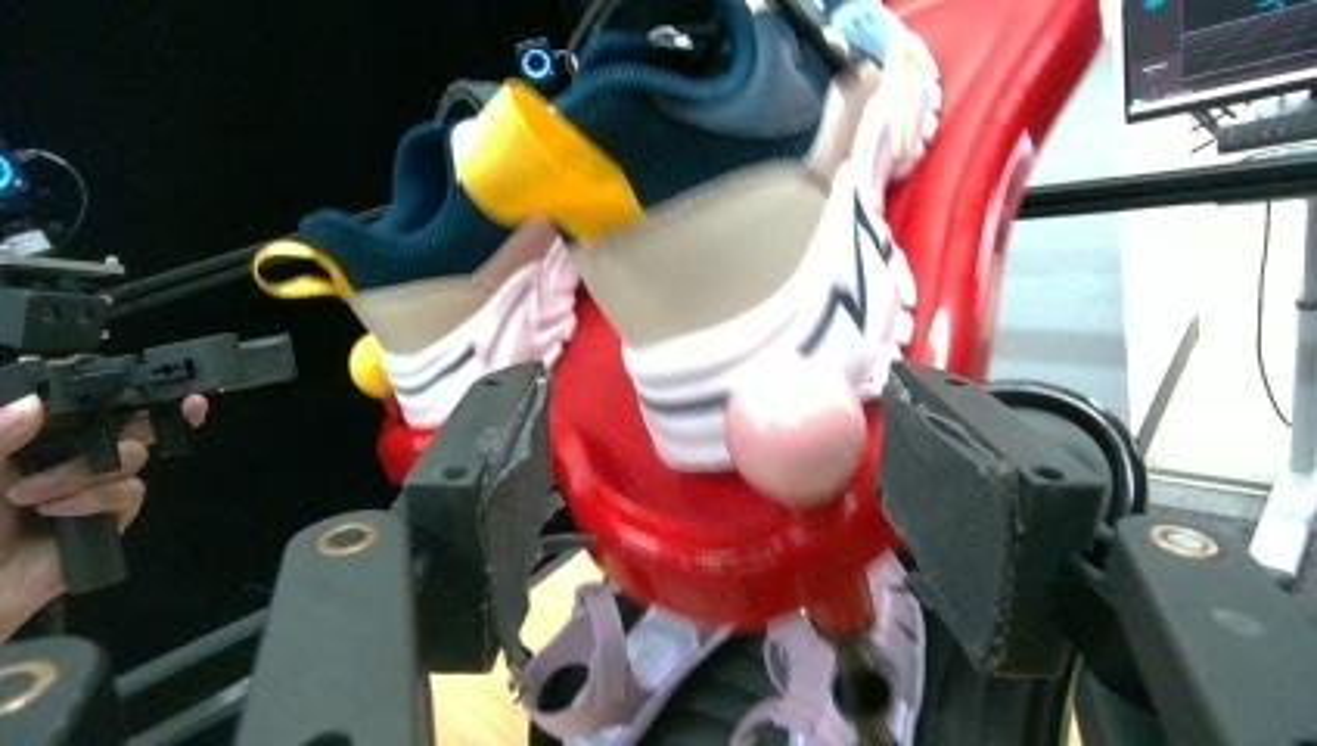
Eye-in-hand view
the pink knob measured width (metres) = 0.029
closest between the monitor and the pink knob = pink knob
